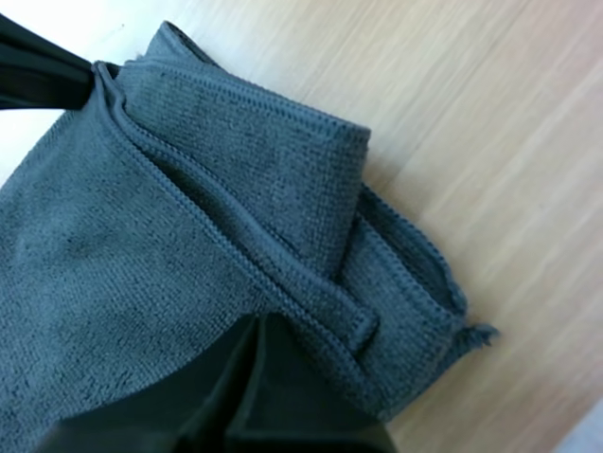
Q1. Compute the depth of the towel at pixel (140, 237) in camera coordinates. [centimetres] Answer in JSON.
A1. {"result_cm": 14.7}

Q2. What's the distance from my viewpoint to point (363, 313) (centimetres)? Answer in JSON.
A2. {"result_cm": 10.5}

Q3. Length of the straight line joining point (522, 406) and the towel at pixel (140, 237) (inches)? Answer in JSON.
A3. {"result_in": 5.6}

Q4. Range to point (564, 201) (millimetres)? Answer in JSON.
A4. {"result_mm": 100}

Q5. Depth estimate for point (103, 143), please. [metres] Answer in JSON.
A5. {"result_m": 0.161}

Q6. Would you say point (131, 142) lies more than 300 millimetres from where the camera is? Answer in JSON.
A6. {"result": false}

